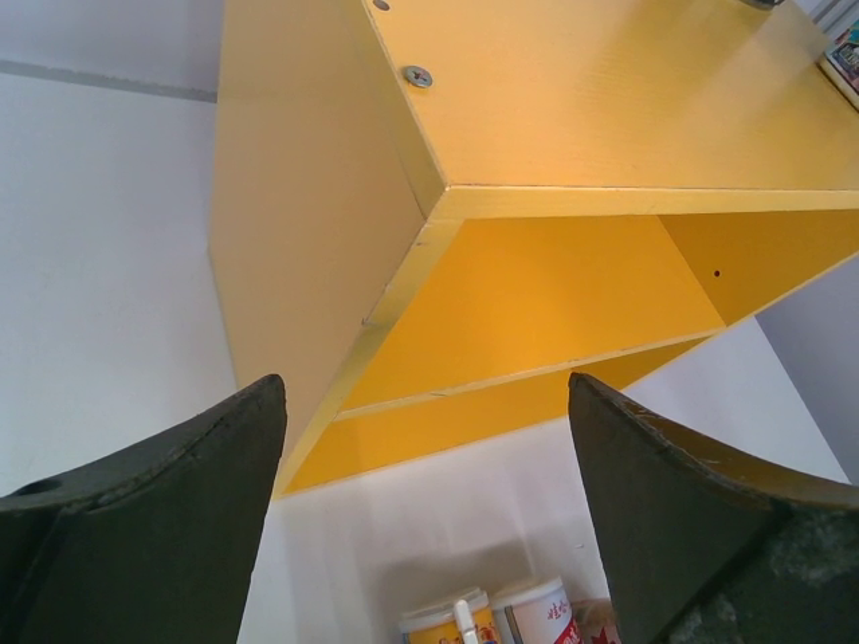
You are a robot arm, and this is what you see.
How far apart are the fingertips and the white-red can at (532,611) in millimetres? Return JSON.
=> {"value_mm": 298}
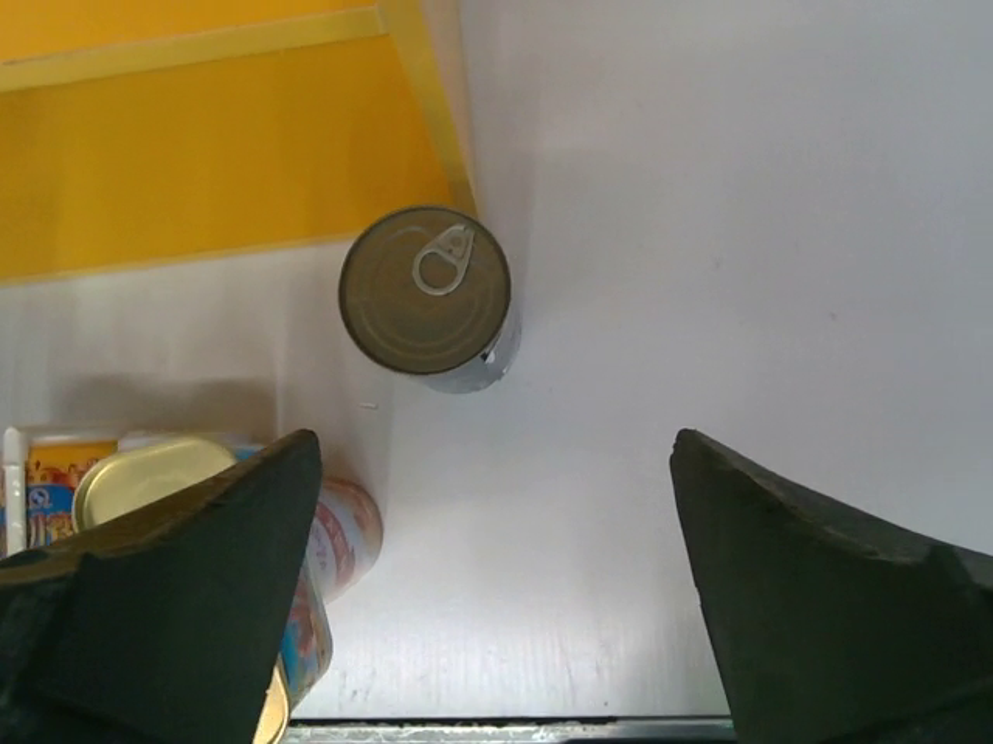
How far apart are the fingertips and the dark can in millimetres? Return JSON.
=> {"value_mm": 124}
